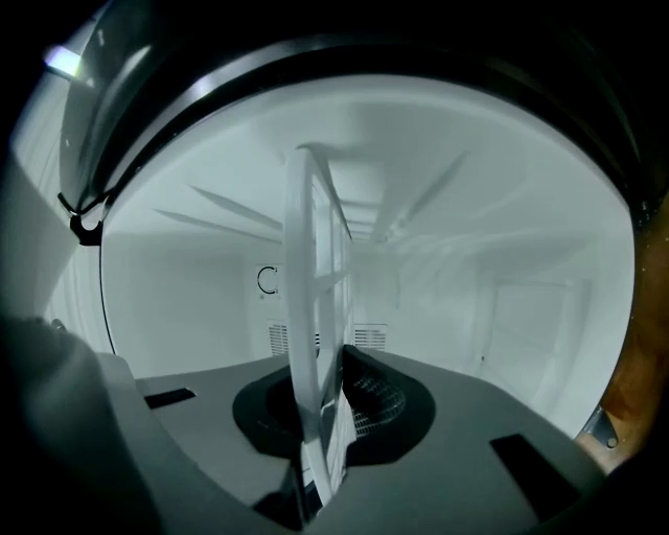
### What's the camera's distance to the surface at 420,327? Give it in cm.
22.6

### What's the camera's distance to the surface at 202,297? Give it in cm.
17.3

### What's the camera's distance to the surface at 466,326? Give it in cm.
21.0

### What's the camera's distance to the surface at 460,287? Give it in cm.
21.3

### What's the camera's distance to the surface at 369,318? Give it in cm.
23.7

### What's the camera's distance to the surface at 229,288? Give it in cm.
23.8

